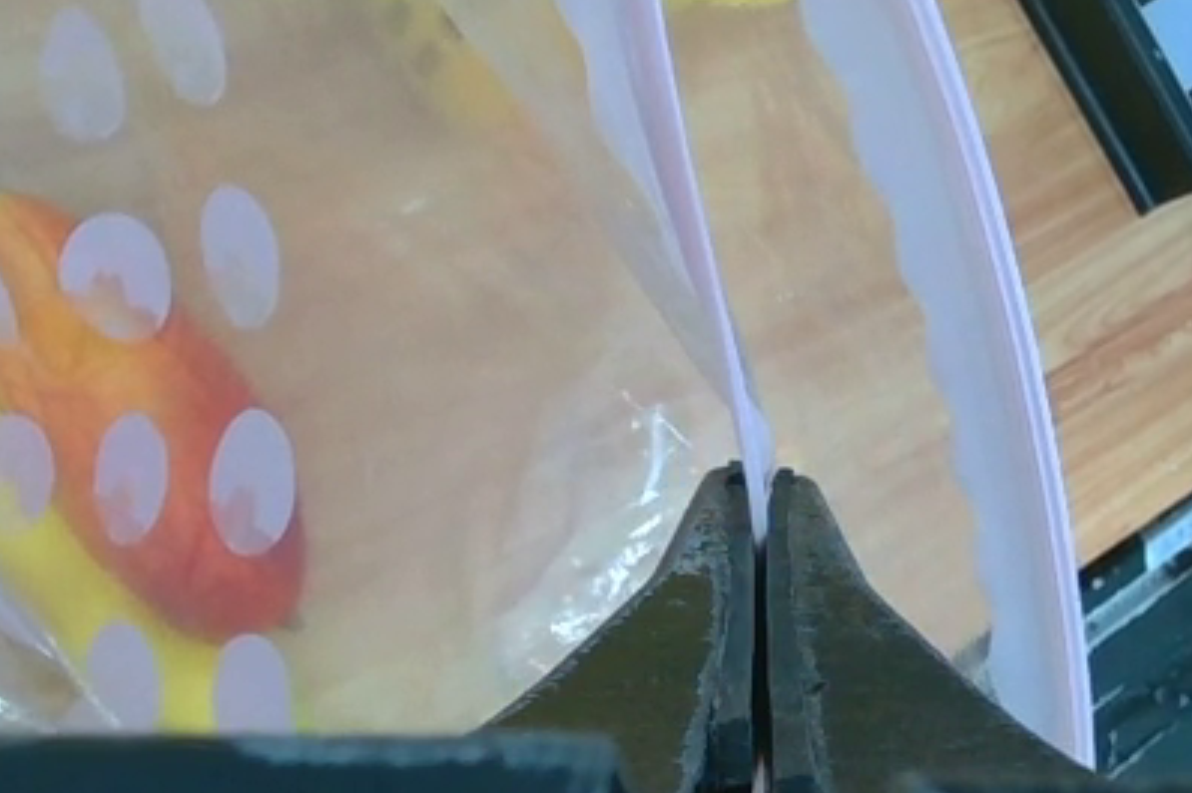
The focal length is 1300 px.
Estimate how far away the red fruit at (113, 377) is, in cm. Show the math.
Real size ≈ 13.4 cm
Edges: (10, 195), (257, 629)
Size in the image = sqrt((257 - 10)^2 + (629 - 195)^2) = 499 px
Depth = focal length * real size / size in the image = 1300 * 13.4 / 499 = 34.9 cm
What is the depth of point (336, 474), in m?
0.369
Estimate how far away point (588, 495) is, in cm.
40.0
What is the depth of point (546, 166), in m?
0.407
